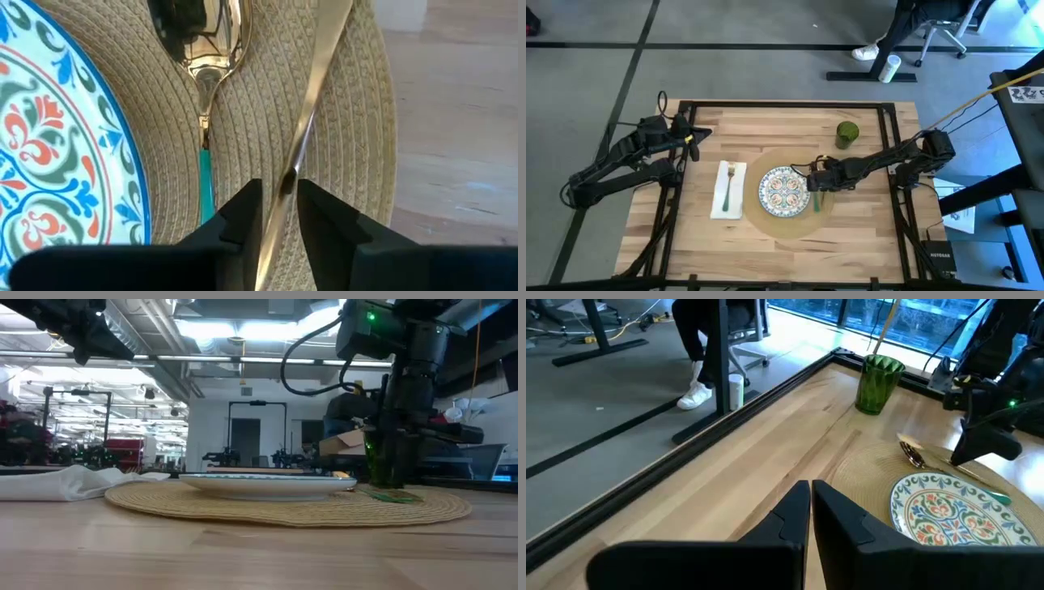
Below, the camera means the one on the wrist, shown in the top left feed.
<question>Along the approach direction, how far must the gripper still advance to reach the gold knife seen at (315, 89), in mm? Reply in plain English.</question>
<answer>Along the gripper's pointing direction, the gold knife seen at (315, 89) lies ahead of the fingertips by 5 millimetres.</answer>
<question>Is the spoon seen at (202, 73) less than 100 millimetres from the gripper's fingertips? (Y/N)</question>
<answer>Y.</answer>
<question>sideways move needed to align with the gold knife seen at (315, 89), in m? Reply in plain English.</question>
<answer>The lateral move that lines the hand up with the gold knife seen at (315, 89) is 0.010 metres to the right.</answer>
